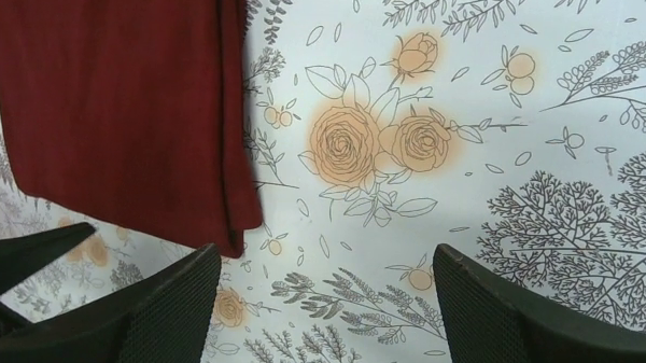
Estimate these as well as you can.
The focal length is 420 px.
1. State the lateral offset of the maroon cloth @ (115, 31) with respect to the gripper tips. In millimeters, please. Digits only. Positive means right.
-130
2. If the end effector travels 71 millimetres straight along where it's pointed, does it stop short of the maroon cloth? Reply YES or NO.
YES
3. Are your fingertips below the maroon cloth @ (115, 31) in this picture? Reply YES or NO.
YES
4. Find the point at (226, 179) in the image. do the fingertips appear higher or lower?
lower
